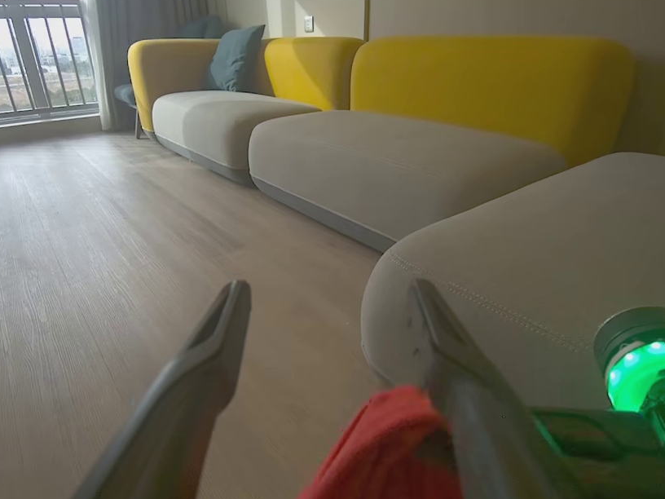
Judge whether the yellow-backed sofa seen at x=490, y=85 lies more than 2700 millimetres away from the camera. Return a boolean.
False
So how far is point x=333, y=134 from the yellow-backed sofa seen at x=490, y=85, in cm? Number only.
57.1
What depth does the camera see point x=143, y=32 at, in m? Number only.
3.010
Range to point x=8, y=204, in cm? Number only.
174.9
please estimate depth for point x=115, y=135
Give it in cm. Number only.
289.6
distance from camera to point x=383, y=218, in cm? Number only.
120.0
